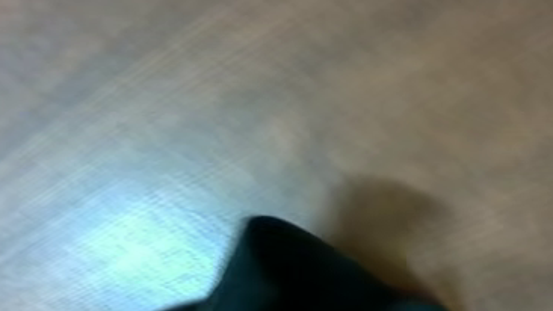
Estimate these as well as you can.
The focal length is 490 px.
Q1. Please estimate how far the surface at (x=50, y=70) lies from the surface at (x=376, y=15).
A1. Looks like 148 millimetres.

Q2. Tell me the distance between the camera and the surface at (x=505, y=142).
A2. Close to 143 millimetres.

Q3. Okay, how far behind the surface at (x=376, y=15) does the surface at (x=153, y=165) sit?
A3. Estimated 41 millimetres.

